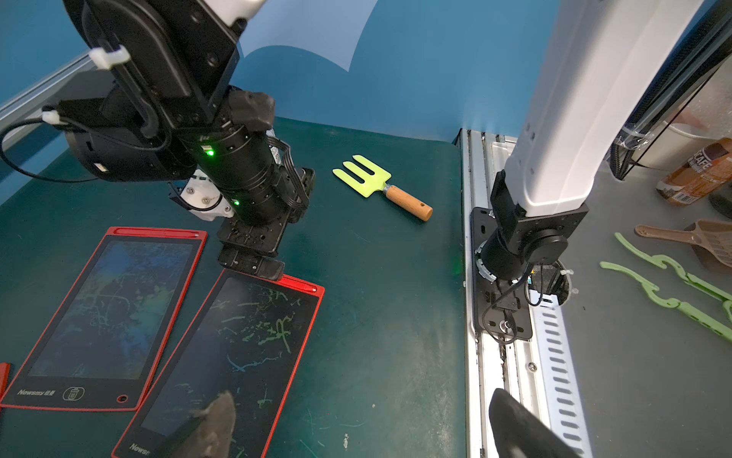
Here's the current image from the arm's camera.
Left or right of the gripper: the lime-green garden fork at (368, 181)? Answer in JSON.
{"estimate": "right"}
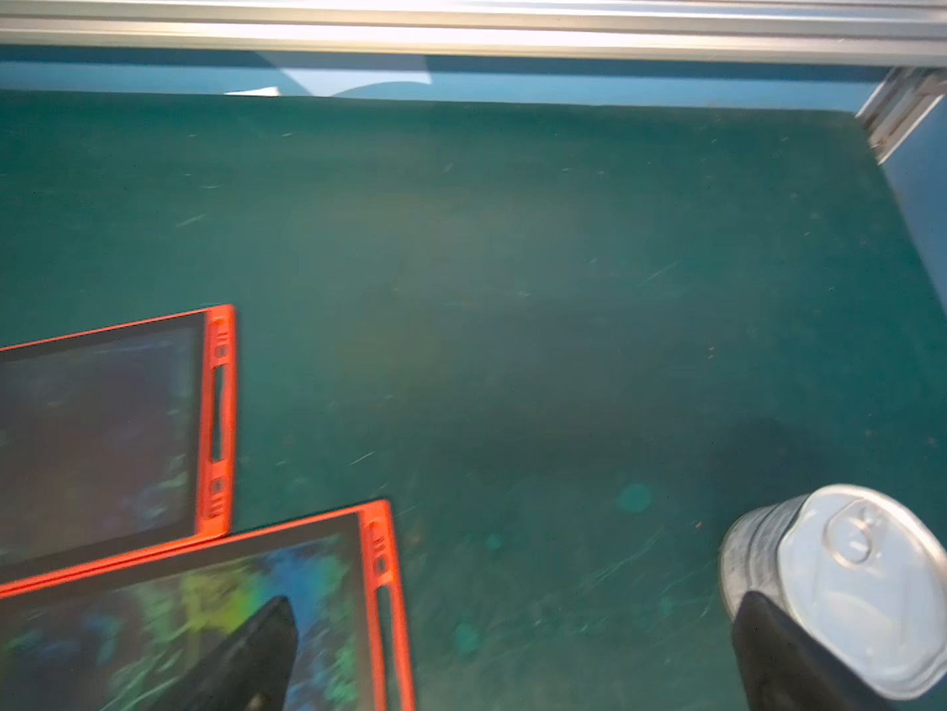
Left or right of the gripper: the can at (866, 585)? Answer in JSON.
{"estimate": "right"}
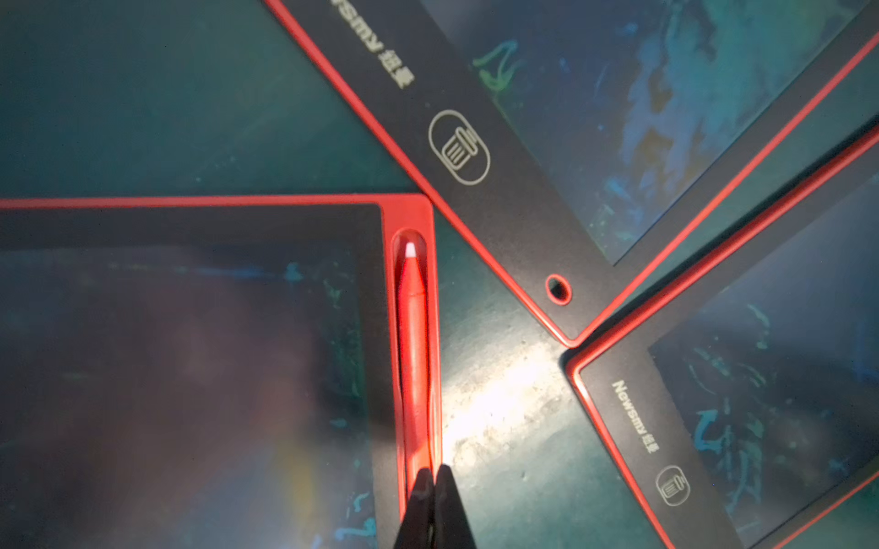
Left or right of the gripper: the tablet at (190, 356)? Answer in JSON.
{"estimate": "left"}
